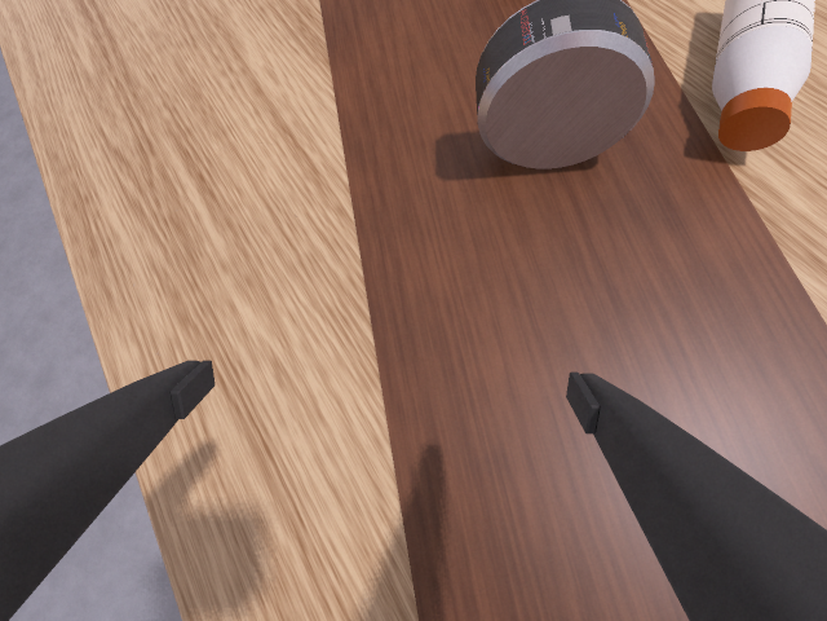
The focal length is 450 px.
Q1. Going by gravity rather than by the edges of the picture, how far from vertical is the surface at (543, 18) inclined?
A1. 73 degrees

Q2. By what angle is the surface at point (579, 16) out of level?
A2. 3 degrees

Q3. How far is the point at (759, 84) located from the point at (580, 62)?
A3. 0.10 m

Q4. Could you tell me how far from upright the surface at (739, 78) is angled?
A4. 36 degrees

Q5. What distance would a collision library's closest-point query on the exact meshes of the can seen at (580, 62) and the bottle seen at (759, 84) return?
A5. 0.04 m

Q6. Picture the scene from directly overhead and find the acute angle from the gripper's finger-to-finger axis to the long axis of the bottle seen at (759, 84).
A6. 73 degrees

